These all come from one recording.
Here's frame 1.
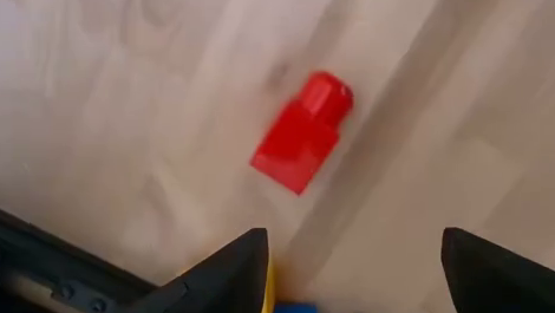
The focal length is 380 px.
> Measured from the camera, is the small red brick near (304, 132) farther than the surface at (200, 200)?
no
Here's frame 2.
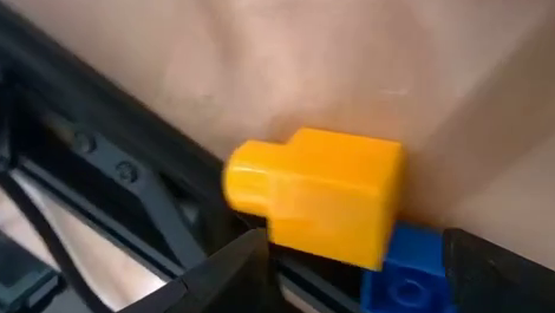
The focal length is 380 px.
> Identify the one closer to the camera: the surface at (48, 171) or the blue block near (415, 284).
the blue block near (415, 284)
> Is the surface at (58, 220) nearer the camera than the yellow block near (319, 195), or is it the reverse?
the yellow block near (319, 195)
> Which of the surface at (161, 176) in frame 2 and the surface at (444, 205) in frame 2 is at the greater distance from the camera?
the surface at (161, 176) in frame 2
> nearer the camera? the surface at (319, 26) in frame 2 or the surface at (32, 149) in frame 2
the surface at (319, 26) in frame 2
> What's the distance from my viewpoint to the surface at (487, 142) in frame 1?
20.4 cm
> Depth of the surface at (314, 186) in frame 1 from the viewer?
22.3 cm
